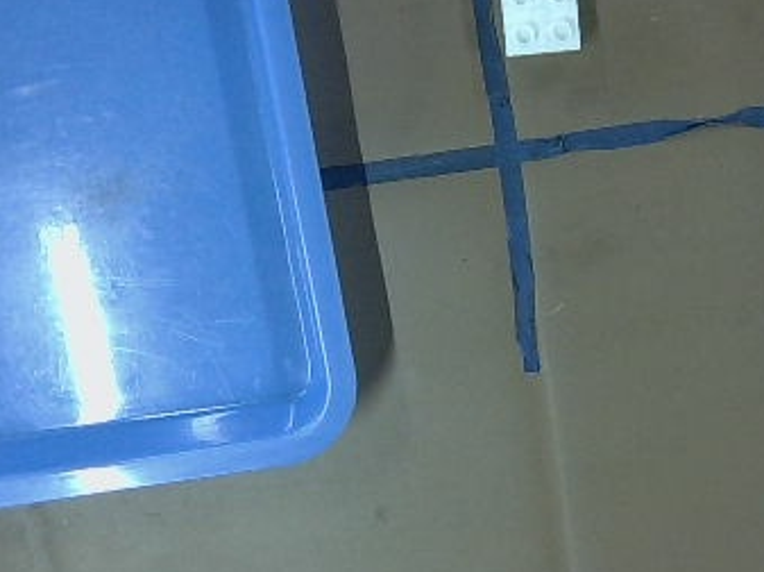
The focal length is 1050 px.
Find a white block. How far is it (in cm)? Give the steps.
Position in the image: (538, 5)
Opposite edges: (504, 18), (576, 11)
Size in pixels = sqrt((576 - 504)^2 + (18 - 11)^2) = 72 px
Physical size: about 3.0 cm
Distance = focal length * physical size / size in pixels = 1050 * 3.0 / 72 = 43.8 cm
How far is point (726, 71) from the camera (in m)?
0.465
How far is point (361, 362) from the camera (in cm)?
48.5
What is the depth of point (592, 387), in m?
0.489
